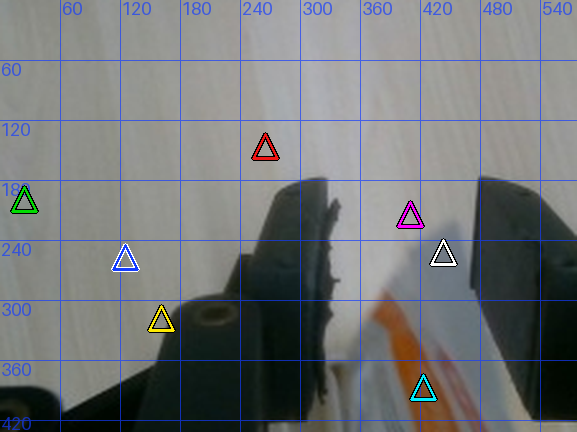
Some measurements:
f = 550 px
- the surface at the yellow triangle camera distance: 30.4 centimeters
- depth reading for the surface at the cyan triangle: 31.7 centimeters
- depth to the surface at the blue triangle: 30.6 centimeters
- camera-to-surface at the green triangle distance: 30.4 centimeters
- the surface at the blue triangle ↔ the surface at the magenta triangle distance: 16.3 centimeters
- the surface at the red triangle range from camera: 32.5 centimeters
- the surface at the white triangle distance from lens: 33.0 centimeters
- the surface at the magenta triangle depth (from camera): 33.1 centimeters
